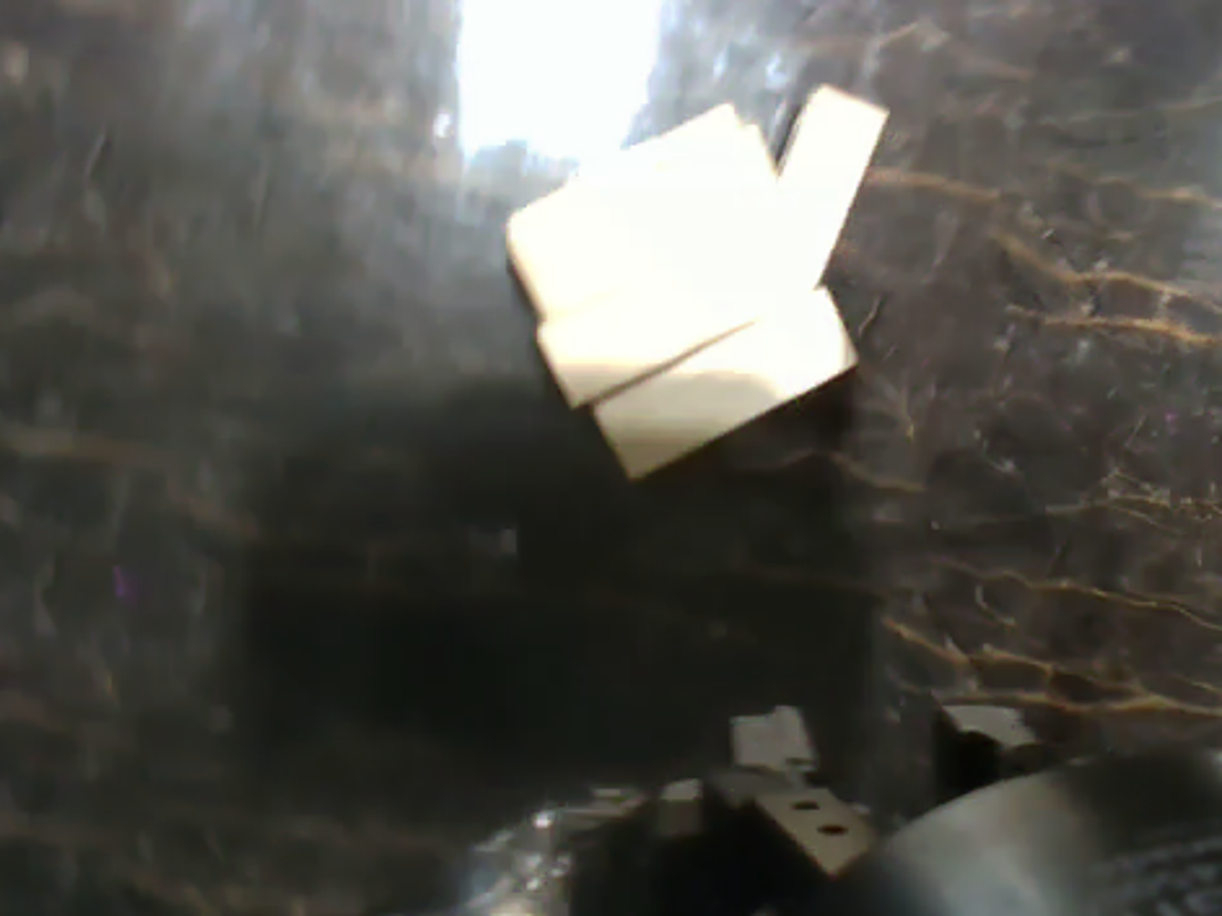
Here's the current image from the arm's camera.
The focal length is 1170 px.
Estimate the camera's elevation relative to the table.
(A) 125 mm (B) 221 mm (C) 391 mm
(C) 391 mm
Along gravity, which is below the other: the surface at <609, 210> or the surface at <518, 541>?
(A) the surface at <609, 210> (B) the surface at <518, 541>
(B) the surface at <518, 541>
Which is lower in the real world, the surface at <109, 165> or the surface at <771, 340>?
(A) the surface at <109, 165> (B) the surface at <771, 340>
(A) the surface at <109, 165>
